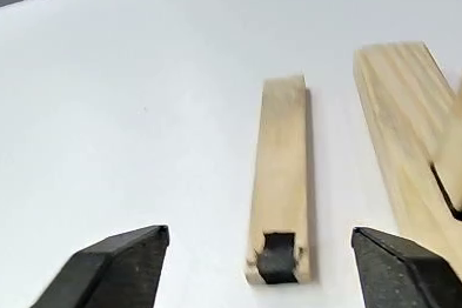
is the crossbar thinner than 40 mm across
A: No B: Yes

B

